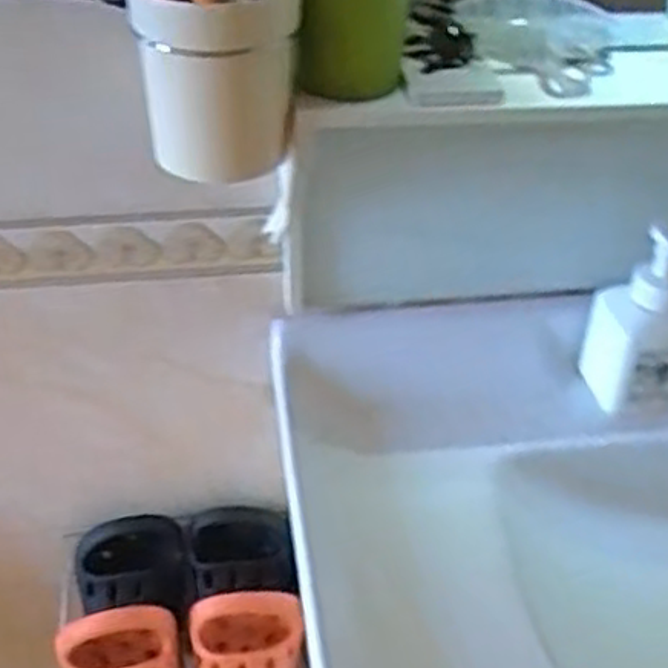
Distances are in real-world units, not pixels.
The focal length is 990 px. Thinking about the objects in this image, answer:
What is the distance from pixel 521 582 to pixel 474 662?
7.3 centimetres

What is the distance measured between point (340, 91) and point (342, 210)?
109 mm

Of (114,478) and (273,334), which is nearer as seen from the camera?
(273,334)

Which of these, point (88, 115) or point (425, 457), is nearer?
point (88, 115)

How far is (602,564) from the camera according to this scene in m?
0.826

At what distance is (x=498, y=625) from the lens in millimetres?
798

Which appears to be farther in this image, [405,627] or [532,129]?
[405,627]

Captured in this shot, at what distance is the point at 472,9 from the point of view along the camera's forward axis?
2.544ft

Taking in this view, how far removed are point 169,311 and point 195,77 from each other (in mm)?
289

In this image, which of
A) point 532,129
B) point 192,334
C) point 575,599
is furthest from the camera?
point 192,334

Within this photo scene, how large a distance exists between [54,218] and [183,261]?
111 mm

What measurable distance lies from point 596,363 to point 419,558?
0.252 meters

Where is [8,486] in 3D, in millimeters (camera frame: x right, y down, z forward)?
(-307, 143, 962)

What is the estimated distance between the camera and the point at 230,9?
0.597 meters

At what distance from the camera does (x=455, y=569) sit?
2.647 feet

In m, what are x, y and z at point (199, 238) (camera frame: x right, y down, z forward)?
(-0.113, -0.081, 0.838)

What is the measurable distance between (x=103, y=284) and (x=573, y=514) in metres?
0.440

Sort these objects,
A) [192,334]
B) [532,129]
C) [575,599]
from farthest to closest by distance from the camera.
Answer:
1. [192,334]
2. [575,599]
3. [532,129]

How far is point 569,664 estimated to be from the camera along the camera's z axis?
782 millimetres

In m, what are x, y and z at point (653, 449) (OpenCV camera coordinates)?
(0.282, 0.102, 0.877)

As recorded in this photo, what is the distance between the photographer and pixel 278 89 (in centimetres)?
66.6

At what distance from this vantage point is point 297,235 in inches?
31.80

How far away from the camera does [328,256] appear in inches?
32.79
